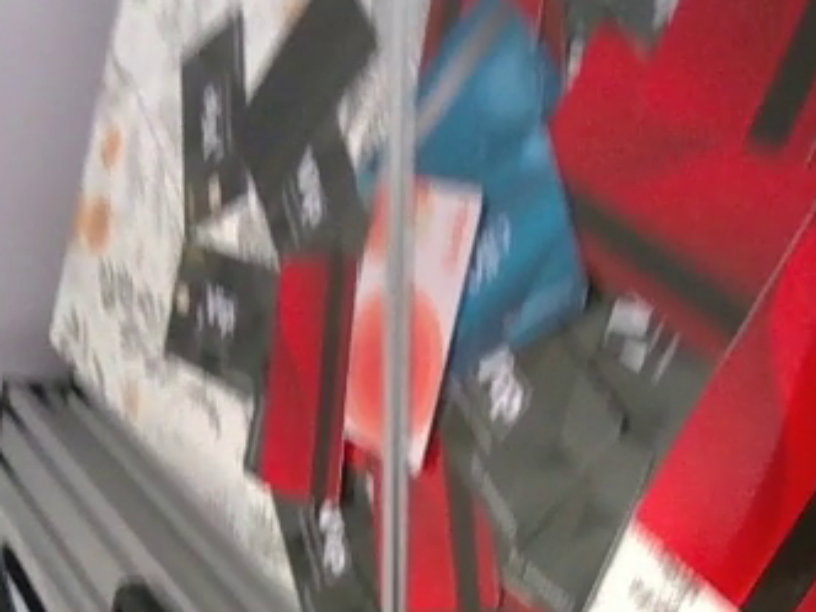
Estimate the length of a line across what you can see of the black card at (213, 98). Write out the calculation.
Real size ≈ 8.1 cm
Edge pixels: (212, 33), (216, 215)
Size in the image = sqrt((216 - 212)^2 + (215 - 33)^2) = 182 px
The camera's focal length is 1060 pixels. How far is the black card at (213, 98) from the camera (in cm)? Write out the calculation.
Distance = focal length * real size / size in the image = 1060 * 8.1 / 182 = 47.2 cm
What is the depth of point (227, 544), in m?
0.423
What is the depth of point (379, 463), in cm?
34.5
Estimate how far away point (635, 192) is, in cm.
26.8
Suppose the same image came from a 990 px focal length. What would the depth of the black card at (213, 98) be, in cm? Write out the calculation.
Distance = focal length * real size / size in the image = 990 * 8.1 / 182 = 44.1 cm
